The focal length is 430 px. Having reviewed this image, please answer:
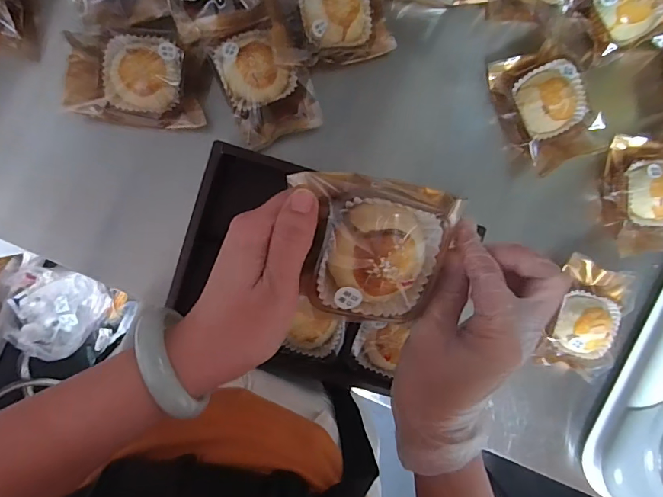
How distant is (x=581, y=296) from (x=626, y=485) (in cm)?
21.2

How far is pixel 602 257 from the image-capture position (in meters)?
0.47

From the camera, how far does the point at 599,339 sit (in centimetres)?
43.6

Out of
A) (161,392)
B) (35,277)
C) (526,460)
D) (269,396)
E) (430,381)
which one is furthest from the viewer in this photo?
(35,277)

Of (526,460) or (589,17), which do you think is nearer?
(589,17)

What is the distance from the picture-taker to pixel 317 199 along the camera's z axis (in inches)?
8.97

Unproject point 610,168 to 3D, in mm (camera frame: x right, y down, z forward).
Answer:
(298, -86, 463)

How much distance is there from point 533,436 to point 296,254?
16.38 inches

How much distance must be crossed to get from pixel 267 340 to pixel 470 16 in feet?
1.36

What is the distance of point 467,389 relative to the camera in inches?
9.22

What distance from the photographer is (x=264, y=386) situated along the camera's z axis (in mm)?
362

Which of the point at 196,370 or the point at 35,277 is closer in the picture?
the point at 196,370

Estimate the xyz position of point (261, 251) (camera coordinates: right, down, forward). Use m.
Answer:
(-0.036, 0.001, 0.220)

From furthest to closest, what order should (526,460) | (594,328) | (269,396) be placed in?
(526,460), (594,328), (269,396)

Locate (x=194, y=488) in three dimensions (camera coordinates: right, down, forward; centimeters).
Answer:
(-8.5, 14.8, 26.8)

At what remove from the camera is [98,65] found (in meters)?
0.39

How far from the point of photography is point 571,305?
43.8 centimetres

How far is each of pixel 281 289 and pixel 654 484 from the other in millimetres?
495

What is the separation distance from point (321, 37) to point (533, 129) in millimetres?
222

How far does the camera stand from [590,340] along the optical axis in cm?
43.8

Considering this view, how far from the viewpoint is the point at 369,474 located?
1.109 ft

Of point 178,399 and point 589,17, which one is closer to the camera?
point 178,399
